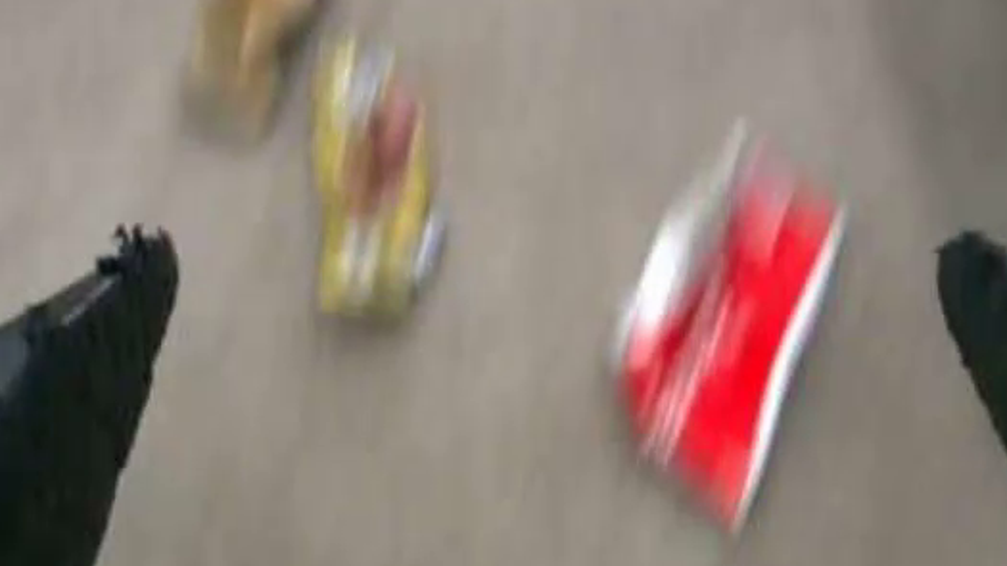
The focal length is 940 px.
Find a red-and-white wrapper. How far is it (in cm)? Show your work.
Pixel: (724, 309)
Opposite edges: (634, 294), (802, 352)
Apparent size = √((802 - 634)² + (352 - 294)²) = 178 px
Real size ≈ 8.8 cm
Distance from the camera = focal length · real size / apparent size = 940 · 8.8 / 178 = 46.5 cm
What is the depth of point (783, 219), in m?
0.515
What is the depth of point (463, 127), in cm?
63.3
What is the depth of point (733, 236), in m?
0.501
